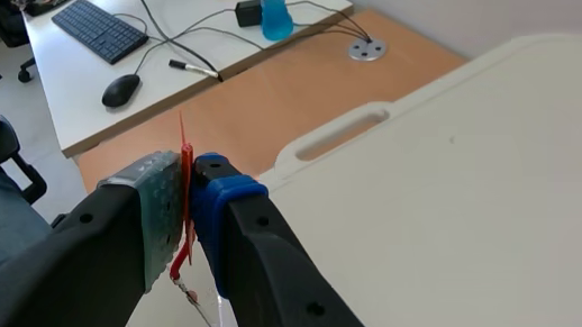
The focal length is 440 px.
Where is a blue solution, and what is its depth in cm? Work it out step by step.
Position in the image: (276, 26)
Endpoints: (263, 21), (289, 14)
Span in pixels = √((289 − 263)² + (21 − 14)²) = 27 px
Physical span ≈ 5.6 cm
Distance from the camera = focal length × physical span ÷ span in pixels = 440 × 5.6 ÷ 27 = 91.3 cm
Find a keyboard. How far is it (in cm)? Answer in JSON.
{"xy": [109, 37], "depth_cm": 110.5}
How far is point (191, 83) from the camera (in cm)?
90.7
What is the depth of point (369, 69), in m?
0.819
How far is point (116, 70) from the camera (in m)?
1.018
